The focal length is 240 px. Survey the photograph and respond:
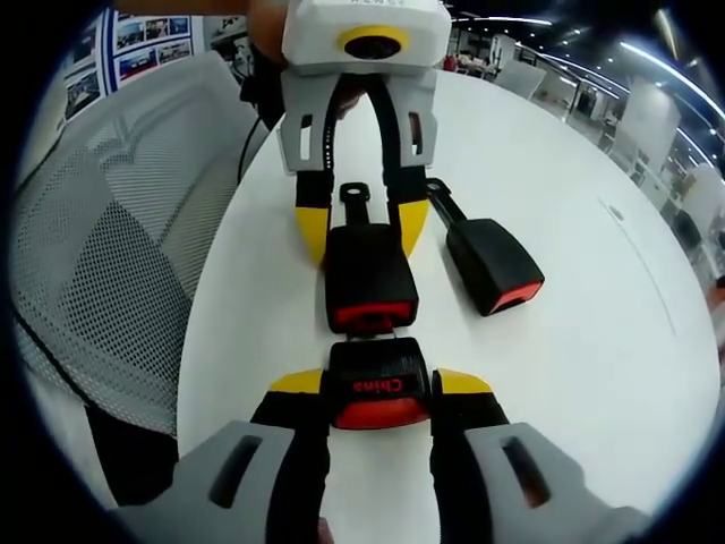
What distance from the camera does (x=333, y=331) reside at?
13.1cm

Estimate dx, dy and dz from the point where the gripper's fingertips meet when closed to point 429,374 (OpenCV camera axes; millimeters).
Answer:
(31, -3, 0)

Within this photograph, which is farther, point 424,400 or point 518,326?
point 518,326

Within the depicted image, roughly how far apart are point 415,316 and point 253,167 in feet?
0.89

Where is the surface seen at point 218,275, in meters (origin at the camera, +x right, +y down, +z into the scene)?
(-0.118, 0.003, 0.161)

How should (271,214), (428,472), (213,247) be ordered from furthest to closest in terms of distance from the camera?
(271,214), (213,247), (428,472)

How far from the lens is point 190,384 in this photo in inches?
4.26

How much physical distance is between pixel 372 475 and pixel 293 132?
189 millimetres

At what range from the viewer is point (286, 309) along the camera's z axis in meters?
0.15

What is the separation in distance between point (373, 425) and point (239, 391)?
79 millimetres

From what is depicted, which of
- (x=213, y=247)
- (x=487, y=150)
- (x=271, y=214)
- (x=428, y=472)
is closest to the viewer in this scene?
(x=428, y=472)

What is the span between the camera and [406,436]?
104 millimetres

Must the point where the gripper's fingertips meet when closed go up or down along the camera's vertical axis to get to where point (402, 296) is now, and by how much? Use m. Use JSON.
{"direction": "up", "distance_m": 0.049}

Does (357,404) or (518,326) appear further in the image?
(518,326)

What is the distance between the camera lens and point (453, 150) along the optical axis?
0.976 ft

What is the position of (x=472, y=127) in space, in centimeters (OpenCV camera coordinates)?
(19.5, -27.2, 36.4)

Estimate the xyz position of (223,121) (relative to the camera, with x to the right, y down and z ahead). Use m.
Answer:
(-0.200, -0.206, 0.238)

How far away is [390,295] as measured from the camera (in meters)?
0.12

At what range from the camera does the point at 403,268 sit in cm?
13.7

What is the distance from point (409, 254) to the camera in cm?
16.9

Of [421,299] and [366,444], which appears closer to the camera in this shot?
[366,444]

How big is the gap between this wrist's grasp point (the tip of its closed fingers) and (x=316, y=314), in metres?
0.06

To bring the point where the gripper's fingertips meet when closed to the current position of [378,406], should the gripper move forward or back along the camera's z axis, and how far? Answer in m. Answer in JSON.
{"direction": "back", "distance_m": 0.028}

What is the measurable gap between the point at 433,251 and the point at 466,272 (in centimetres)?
3.6

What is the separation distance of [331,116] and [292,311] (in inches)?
4.86

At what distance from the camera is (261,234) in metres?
0.19

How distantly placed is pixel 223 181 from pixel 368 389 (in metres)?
0.28
